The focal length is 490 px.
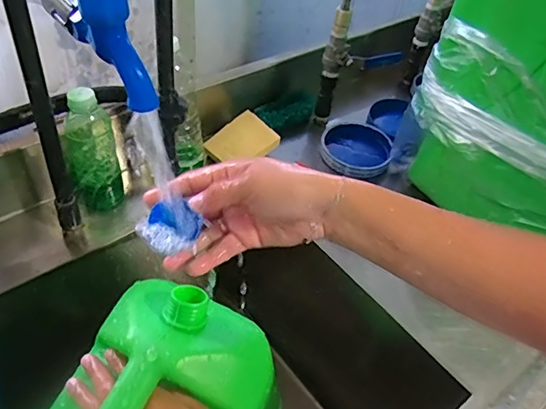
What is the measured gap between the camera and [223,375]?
405 mm

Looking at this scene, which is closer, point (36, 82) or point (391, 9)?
point (36, 82)

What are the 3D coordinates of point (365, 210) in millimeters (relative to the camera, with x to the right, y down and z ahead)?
(70, 4, 369)

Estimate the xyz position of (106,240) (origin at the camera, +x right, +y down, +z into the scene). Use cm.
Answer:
(-23.7, 5.1, 69.8)

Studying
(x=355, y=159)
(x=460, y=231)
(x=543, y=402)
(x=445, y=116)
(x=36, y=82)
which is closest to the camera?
(x=460, y=231)

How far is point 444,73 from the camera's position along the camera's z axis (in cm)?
63.4

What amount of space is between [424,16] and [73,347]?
0.797 m

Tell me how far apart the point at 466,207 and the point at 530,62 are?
225mm

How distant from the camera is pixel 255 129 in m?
0.785

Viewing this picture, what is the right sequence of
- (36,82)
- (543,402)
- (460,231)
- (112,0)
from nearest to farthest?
(112,0) < (460,231) < (36,82) < (543,402)

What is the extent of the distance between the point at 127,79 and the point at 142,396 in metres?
0.233

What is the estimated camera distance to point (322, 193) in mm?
372

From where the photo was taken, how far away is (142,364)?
1.234ft

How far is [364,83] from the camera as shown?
3.292 feet

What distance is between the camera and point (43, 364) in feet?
1.999

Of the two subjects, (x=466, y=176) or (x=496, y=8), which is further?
(x=466, y=176)

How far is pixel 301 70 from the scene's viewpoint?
0.891 metres

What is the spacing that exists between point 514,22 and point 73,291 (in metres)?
0.619

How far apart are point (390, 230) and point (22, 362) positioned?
485 millimetres

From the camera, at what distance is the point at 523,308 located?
1.144 ft

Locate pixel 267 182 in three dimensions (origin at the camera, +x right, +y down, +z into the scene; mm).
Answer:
(-4, -17, 373)

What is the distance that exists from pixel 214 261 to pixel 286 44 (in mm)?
632

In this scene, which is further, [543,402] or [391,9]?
[391,9]
